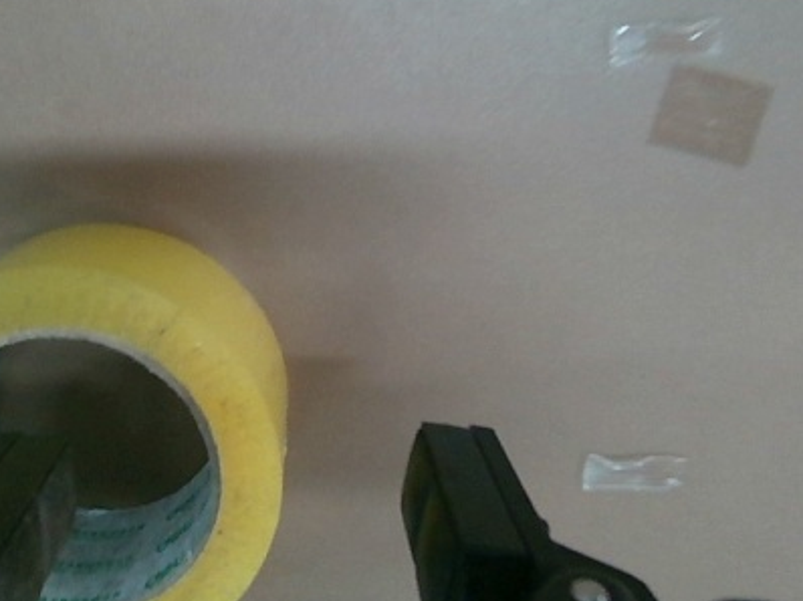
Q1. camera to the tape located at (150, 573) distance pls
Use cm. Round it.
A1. It's about 20cm away.

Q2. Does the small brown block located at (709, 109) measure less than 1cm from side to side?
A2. no

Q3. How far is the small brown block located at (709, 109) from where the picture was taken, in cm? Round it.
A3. It's 22cm away.

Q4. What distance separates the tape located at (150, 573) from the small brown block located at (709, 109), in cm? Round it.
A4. About 20cm, straight-line.

